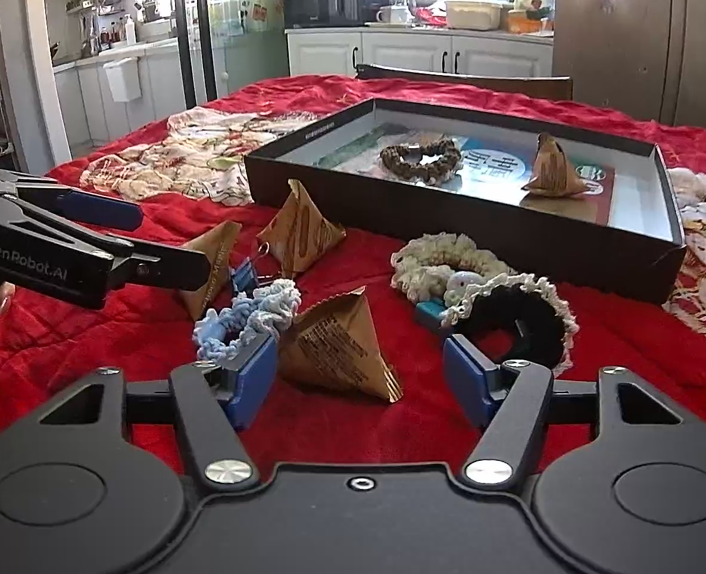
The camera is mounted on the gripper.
**The point at (158, 334) is how far from the camera? I need it in mm. Return JSON.**
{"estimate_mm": 222}

**The point at (283, 448) is how far from the camera? I need it in mm. Return JSON.**
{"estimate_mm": 166}

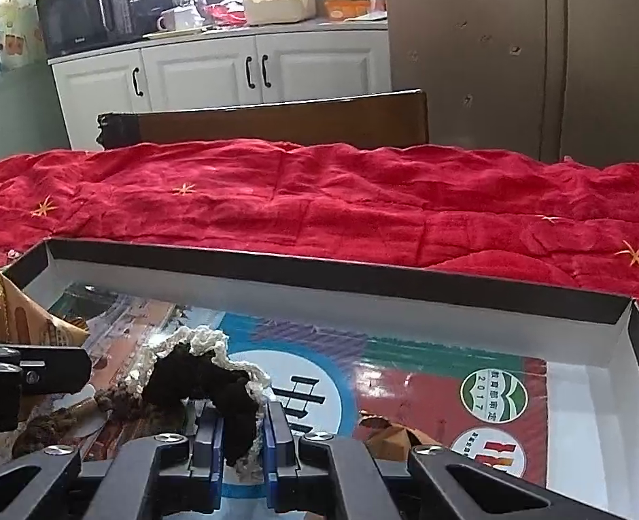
**The point at (156, 78) is how far from the camera? I need it in mm. Return JSON.**
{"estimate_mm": 1688}

**The point at (521, 50) is how far from the camera? I need it in mm. Return JSON.**
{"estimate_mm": 1073}

